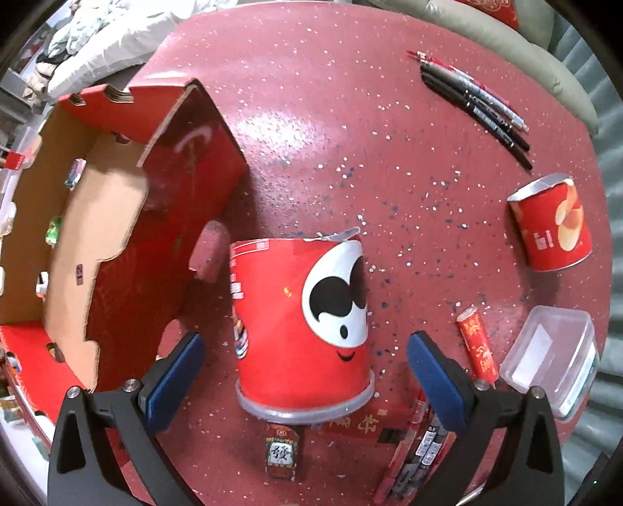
**How far away from the viewer does the red speckled table at column 311, row 116 sit, in cm?**
18.7

**Locate a red paper tube with one point.**
column 477, row 346

**Where in the image do you see a red cardboard box, and how far from the camera (in cm)?**
column 117, row 218, 19.3 cm

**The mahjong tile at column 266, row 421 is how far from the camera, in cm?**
not in frame

